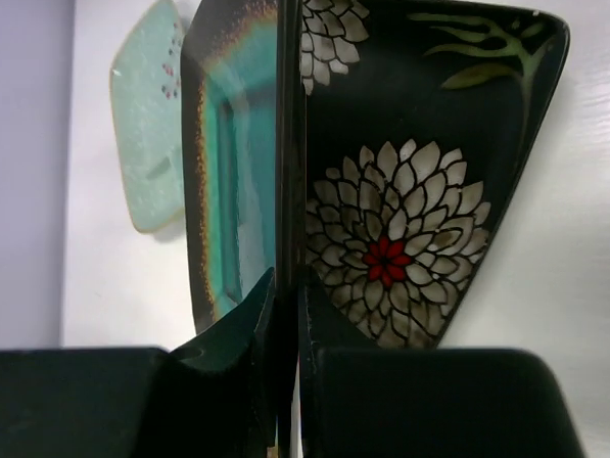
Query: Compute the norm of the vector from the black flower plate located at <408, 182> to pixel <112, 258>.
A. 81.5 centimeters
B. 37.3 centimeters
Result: B
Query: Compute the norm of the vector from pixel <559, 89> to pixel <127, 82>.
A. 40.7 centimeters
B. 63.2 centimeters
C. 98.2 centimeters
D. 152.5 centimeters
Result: A
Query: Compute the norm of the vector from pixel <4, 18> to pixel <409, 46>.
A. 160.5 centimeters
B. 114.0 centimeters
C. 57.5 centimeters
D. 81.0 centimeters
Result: C
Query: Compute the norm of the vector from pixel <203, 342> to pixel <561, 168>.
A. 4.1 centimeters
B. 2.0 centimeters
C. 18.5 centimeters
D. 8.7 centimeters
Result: C
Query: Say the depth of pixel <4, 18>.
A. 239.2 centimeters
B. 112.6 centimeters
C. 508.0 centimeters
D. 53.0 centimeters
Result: D
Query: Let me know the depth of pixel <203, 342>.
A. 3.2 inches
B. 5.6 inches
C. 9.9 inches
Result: A
